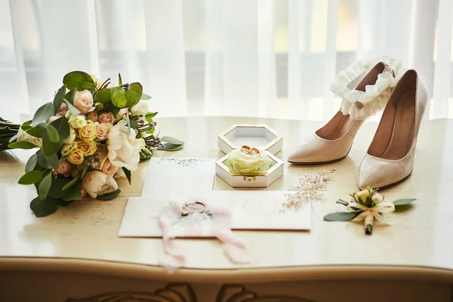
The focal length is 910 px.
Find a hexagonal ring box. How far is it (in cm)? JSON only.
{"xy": [254, 141], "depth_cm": 164.4}
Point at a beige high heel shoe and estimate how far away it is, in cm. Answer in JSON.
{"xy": [395, 136], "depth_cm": 154.1}
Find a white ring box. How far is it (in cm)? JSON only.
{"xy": [251, 177], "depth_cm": 147.7}
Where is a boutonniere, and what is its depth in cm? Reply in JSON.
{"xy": [368, 208], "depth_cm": 136.8}
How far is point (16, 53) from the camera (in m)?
1.90
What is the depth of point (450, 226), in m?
1.35
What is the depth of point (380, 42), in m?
1.85
